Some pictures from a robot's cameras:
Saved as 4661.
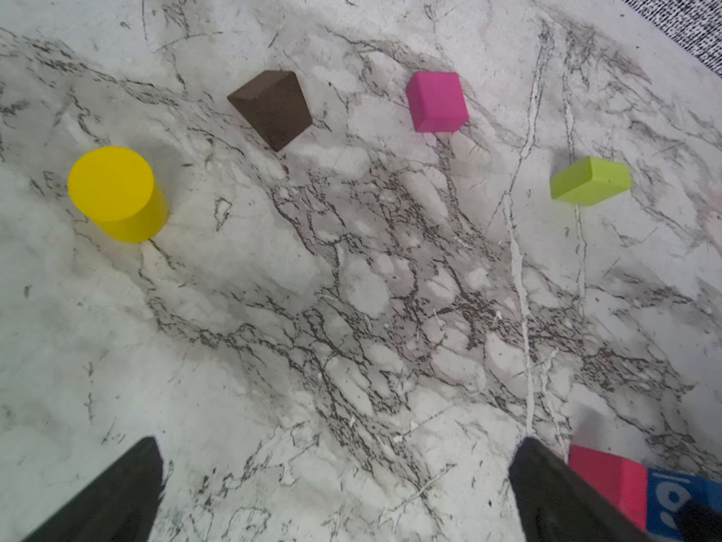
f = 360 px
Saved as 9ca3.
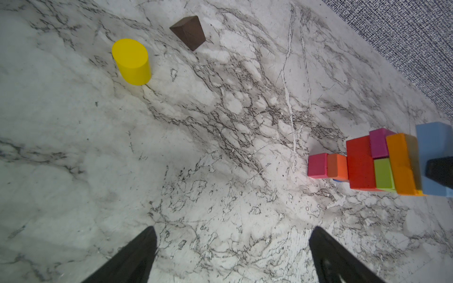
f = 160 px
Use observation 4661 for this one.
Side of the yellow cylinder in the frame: left.
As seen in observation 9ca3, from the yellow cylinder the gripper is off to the right.
